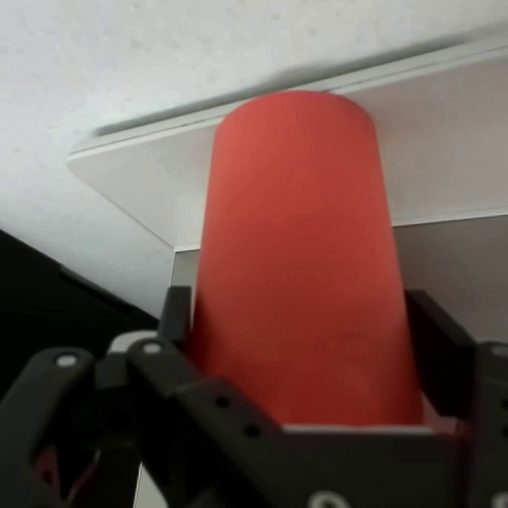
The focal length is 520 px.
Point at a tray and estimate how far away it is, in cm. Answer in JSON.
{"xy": [454, 134], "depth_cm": 18.2}
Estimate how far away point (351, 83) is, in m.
0.170
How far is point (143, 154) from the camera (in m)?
0.217
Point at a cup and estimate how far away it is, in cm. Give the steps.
Position in the image: (298, 233)
Opposite edges: (196, 284), (396, 251)
Span in the image = √((396 - 196)² + (284 - 251)²) = 203 px
Real span ≈ 6.3 cm
Depth = focal length × real span / span in the image = 520 × 6.3 / 203 = 16.1 cm
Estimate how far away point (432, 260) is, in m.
0.232
